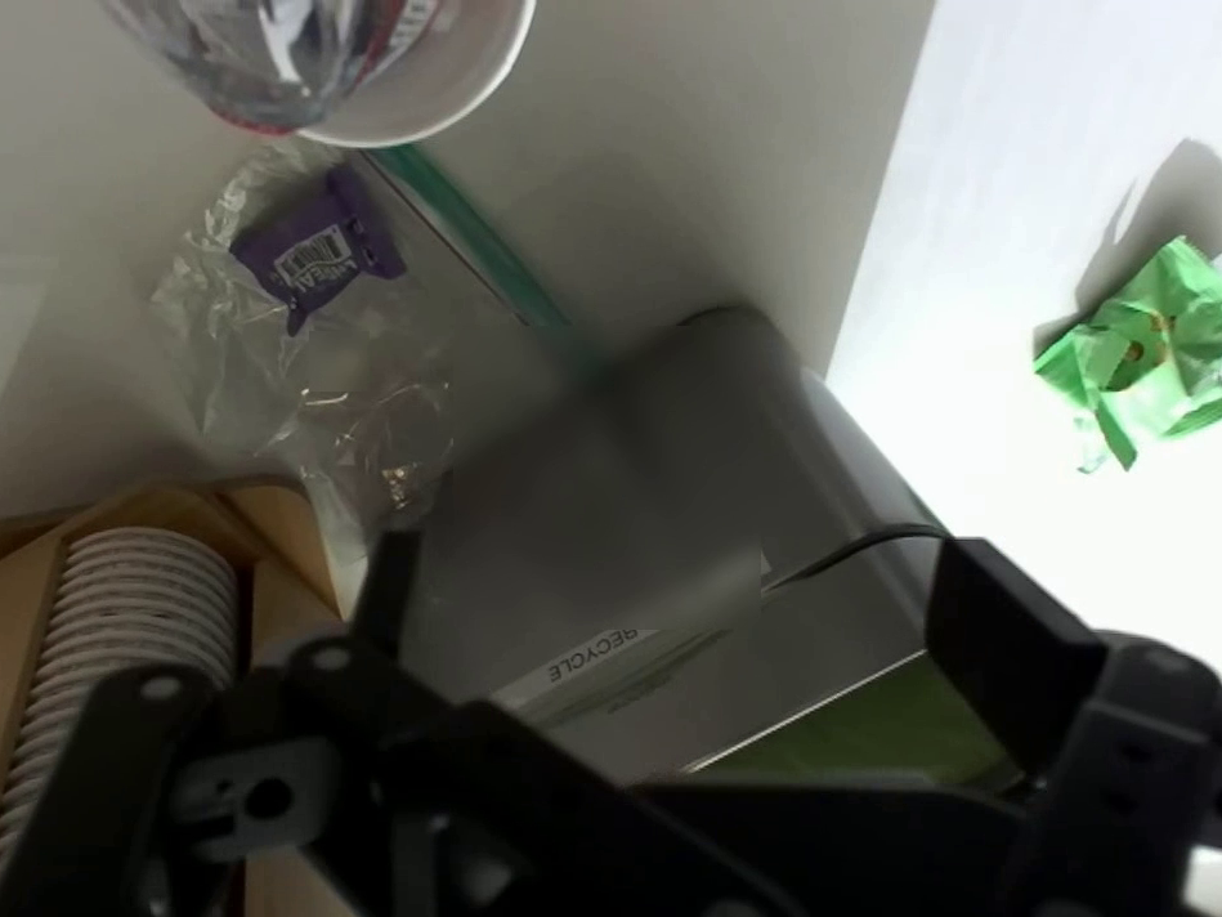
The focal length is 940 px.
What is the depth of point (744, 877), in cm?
7.3
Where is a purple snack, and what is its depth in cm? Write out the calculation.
Location: (327, 246)
Edges: (268, 292), (379, 213)
Apparent size = sqrt((379 - 268)^2 + (292 - 213)^2) = 136 px
Real size ≈ 5.7 cm
Distance = focal length * real size / apparent size = 940 * 5.7 / 136 = 39.4 cm
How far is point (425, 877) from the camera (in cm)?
10.0
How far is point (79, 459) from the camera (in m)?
0.44
